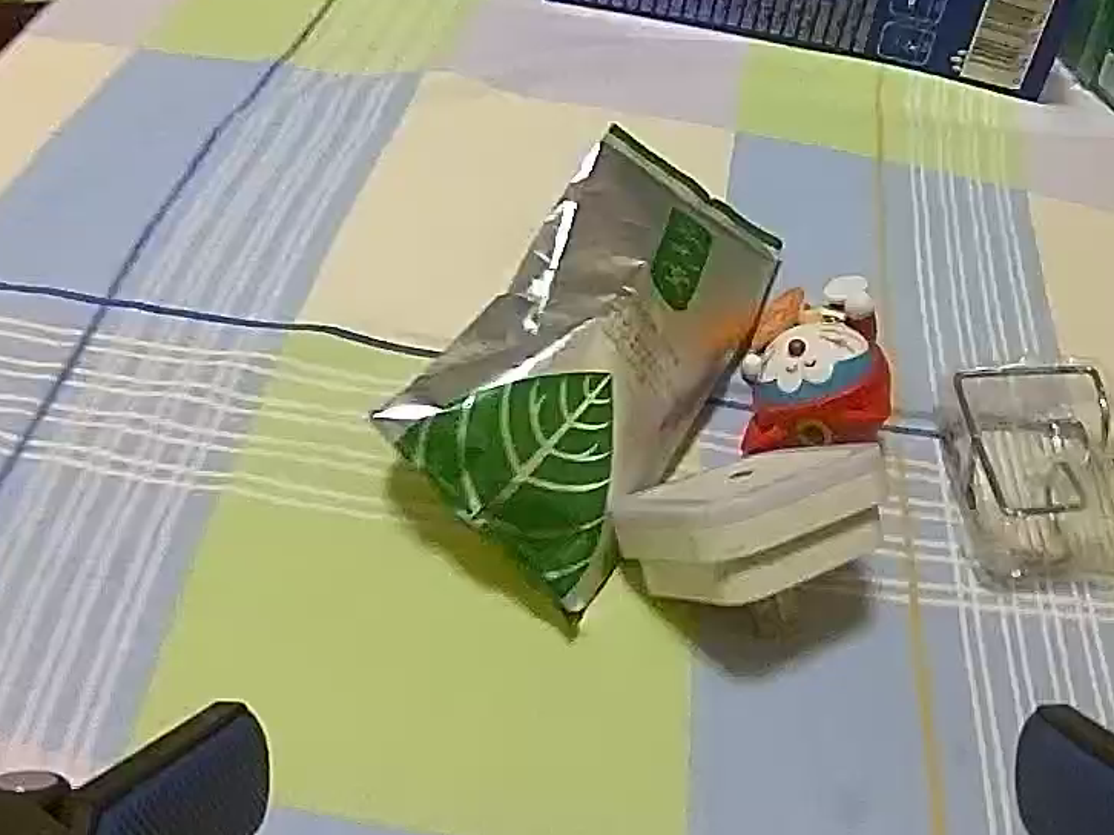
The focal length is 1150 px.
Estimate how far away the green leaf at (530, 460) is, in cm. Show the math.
Actual span ≈ 6.0 cm
Opposite edges: (475, 527), (604, 372)
Span in the image = √((604 − 475)² + (527 − 372)²) = 202 px
Depth = focal length × actual span / span in the image = 1150 × 6.0 / 202 = 34.2 cm
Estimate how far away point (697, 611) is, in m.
0.339
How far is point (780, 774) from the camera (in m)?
0.305
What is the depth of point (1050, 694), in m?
0.337
